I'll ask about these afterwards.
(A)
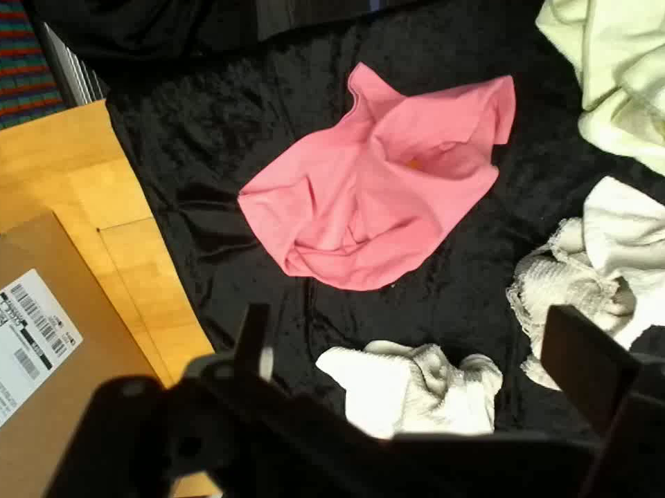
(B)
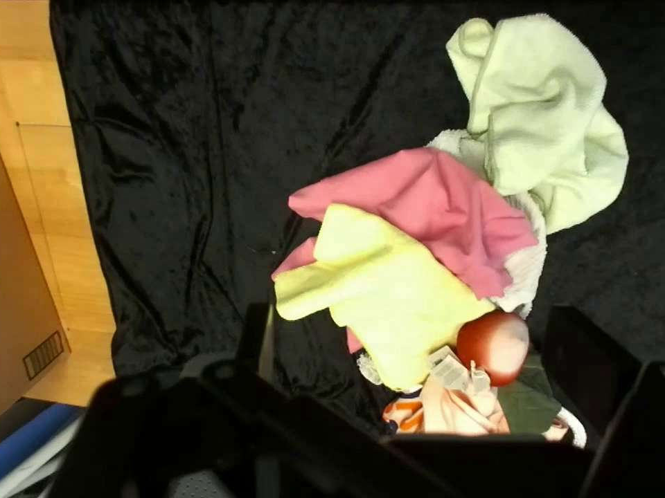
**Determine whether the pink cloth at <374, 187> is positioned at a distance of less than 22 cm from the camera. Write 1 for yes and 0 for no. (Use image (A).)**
0

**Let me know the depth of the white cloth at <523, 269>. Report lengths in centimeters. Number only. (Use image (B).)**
50.1

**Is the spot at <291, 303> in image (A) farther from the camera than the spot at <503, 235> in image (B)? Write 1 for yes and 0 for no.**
1

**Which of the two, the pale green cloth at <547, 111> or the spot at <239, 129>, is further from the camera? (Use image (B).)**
spot at <239, 129>

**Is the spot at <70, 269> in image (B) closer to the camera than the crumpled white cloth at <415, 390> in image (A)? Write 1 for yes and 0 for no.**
0

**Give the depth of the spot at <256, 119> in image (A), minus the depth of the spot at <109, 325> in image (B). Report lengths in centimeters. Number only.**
-19.3

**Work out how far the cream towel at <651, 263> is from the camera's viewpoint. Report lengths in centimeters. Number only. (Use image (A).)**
49.2

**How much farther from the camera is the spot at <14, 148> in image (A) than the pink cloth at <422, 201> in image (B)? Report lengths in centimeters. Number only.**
11.4

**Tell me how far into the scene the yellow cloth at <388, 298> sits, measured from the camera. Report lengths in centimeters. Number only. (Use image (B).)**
49.9

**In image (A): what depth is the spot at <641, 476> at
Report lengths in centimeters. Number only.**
7.7

